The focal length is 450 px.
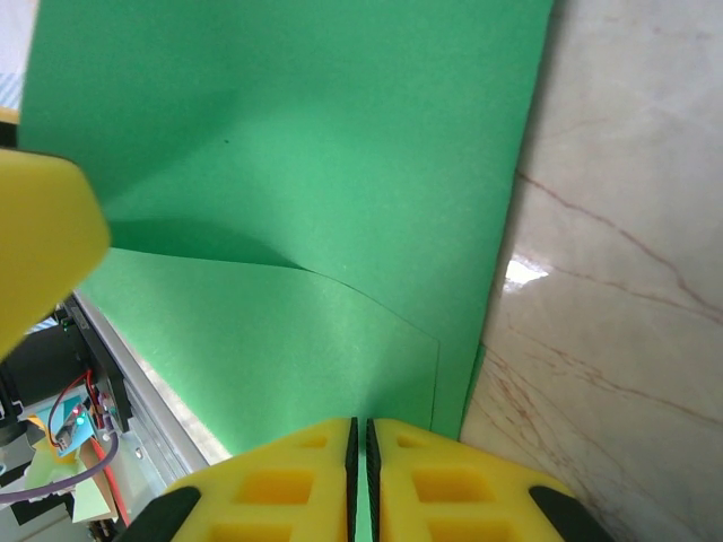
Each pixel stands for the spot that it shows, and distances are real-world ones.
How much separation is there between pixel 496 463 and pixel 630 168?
47mm

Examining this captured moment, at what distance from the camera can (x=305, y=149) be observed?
0.260 ft

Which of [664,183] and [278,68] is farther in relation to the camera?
[278,68]

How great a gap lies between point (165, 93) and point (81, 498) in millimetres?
894

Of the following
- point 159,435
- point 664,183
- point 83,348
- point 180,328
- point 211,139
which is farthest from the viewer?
point 83,348

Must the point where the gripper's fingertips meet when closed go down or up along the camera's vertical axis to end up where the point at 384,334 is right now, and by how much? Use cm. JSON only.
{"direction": "up", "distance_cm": 2.4}

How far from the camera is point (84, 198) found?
6.6cm

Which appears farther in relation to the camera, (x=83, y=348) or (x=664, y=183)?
(x=83, y=348)

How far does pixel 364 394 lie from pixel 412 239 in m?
0.036

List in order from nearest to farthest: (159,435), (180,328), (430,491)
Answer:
(430,491)
(180,328)
(159,435)

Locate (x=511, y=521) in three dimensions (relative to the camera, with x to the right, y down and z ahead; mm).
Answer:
(20, 32, 56)

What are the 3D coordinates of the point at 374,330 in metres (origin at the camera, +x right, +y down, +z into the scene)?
(0.003, 0.011, 0.082)

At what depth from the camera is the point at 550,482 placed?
0.208ft

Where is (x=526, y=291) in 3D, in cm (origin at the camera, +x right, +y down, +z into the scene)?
(2.3, 0.3, 5.9)

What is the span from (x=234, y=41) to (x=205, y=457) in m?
0.210

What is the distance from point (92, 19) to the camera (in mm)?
85

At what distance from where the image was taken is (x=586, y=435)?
0.059m

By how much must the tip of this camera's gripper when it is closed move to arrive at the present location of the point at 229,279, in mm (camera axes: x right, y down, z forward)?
(-31, -33, 10)

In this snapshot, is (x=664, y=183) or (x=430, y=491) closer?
(x=664, y=183)

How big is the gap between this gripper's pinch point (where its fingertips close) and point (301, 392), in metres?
0.019

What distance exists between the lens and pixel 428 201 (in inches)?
2.57

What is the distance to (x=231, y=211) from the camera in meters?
0.096

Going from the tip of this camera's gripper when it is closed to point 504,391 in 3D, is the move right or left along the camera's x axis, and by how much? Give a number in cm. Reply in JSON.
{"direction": "right", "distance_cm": 2.1}

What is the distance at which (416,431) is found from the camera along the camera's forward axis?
0.081 m

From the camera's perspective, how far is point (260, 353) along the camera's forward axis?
10.7 cm

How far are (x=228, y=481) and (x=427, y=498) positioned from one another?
0.102 feet

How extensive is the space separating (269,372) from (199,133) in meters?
0.057
